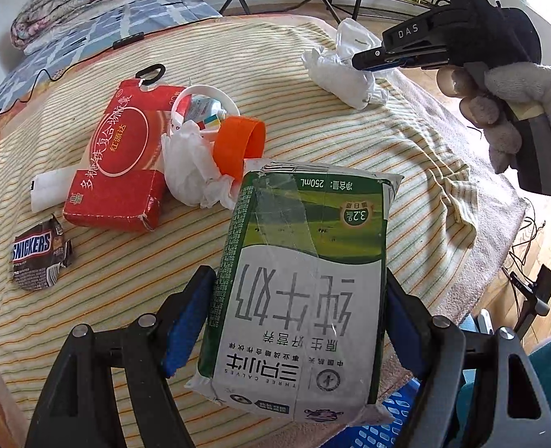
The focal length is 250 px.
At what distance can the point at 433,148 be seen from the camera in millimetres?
226

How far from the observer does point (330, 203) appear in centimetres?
10.7

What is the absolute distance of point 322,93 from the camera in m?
0.248

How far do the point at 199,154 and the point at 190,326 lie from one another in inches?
4.15

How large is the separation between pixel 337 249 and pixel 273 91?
20.8cm

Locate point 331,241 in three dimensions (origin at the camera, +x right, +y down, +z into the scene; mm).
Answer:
(22, 7, 99)

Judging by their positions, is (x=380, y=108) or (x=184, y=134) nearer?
(x=184, y=134)

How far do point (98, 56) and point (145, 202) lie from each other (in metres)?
0.443

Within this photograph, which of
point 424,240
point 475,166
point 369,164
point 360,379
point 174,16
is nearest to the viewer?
point 360,379

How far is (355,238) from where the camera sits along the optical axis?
98mm

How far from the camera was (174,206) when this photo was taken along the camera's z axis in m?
0.171

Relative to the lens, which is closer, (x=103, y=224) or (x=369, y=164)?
(x=103, y=224)

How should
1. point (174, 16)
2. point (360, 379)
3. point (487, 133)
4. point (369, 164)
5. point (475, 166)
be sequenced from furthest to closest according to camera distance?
1. point (174, 16)
2. point (475, 166)
3. point (369, 164)
4. point (487, 133)
5. point (360, 379)

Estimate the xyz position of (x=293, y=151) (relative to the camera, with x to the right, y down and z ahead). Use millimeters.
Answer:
(14, -60, 202)

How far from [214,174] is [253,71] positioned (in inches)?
6.97

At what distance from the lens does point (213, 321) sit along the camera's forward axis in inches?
3.64

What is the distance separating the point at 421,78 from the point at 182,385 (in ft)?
4.430

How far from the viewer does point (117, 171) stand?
0.150 metres

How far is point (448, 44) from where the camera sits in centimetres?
10.3

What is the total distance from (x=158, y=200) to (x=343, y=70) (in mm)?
210

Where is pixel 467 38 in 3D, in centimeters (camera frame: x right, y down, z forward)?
(11.5, -11.1, 8.7)

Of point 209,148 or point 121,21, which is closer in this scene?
point 209,148

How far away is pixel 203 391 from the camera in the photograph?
81 millimetres
